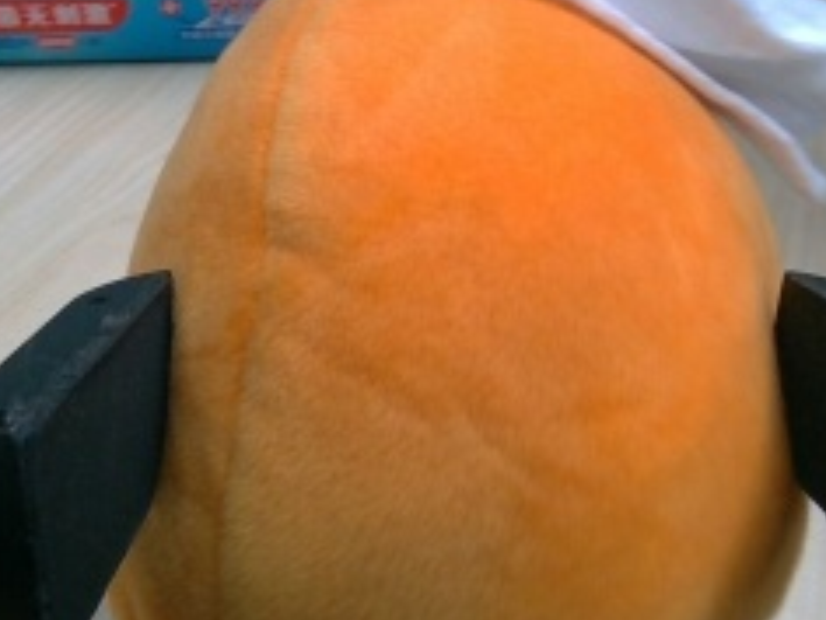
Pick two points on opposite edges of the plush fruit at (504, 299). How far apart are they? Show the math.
Physical span ≈ 7.2 cm
Opposite edges: (176, 299), (775, 299)
Apparent span = 775 − 176 = 599 px
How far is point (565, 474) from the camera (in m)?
0.074
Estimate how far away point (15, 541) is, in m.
0.062
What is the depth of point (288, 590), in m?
0.073
